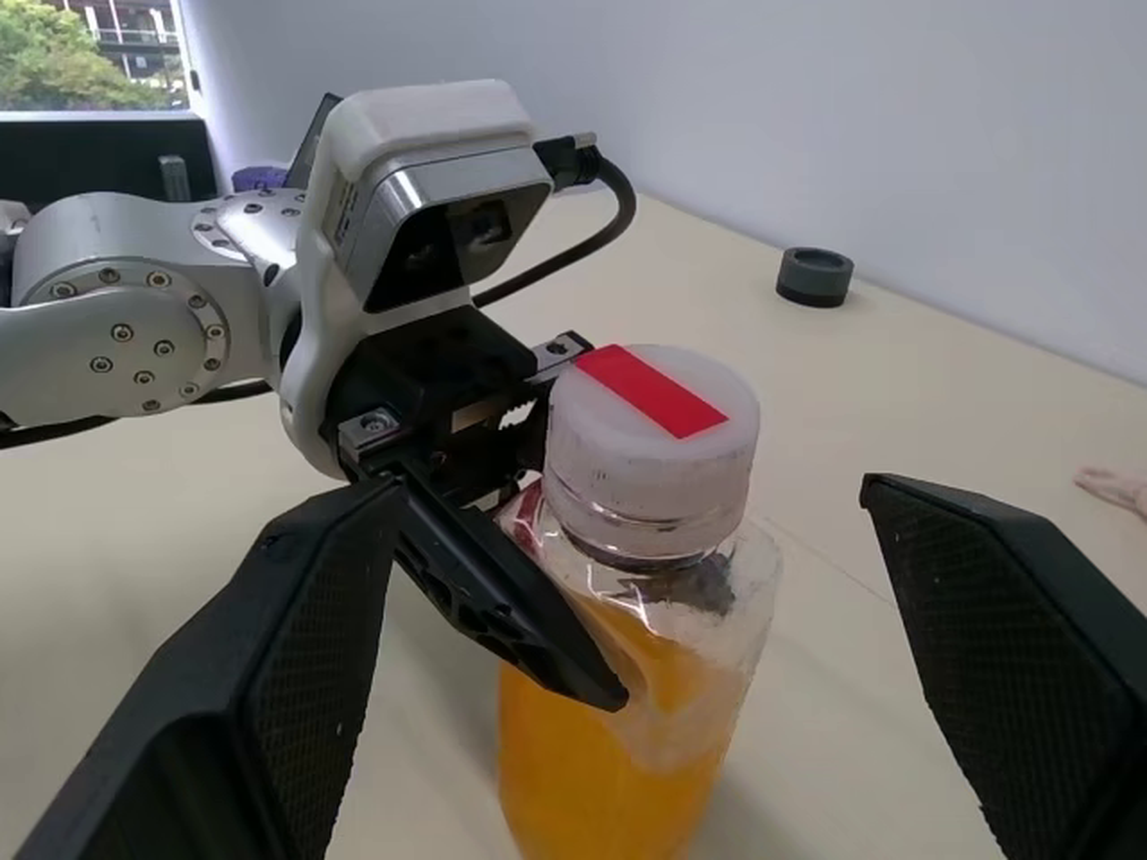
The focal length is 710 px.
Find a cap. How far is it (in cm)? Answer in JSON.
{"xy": [655, 425], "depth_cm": 12.7}
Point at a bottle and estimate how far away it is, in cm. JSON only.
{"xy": [631, 518], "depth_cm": 12.8}
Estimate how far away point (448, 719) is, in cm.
26.0
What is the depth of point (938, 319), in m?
0.624
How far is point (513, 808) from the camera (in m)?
0.212
